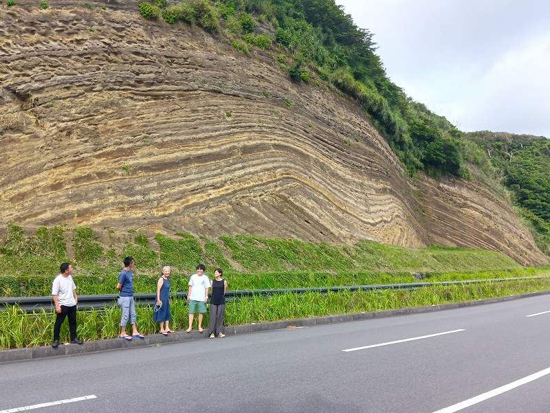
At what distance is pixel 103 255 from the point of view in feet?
45.0

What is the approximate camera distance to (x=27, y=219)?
14.0 metres

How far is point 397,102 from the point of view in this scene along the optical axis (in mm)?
39719

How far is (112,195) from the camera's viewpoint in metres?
15.8

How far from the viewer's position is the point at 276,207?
20.2 m

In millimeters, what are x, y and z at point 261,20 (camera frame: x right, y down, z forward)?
(-776, -10743, 26531)

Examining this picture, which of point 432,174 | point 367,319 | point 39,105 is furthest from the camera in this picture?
point 432,174

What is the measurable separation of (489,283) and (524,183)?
49513 millimetres

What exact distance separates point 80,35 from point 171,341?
13.9 meters

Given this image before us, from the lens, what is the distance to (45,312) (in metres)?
8.32

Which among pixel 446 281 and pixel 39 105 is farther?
pixel 446 281

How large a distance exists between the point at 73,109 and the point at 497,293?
19.3m

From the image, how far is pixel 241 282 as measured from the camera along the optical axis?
15125mm

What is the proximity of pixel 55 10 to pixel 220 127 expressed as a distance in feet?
25.6

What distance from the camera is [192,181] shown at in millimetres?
17875

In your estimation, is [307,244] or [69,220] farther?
[307,244]

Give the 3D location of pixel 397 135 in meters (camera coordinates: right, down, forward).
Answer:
(9.27, -5.43, 34.81)

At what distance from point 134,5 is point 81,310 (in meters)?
15.4

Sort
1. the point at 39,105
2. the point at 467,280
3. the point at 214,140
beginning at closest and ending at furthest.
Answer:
the point at 39,105
the point at 214,140
the point at 467,280

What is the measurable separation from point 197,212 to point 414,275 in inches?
459

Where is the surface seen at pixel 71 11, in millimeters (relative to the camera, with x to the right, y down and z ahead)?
(-8157, -7813, 18344)

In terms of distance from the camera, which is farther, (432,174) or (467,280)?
(432,174)

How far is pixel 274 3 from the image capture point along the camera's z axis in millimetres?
30297
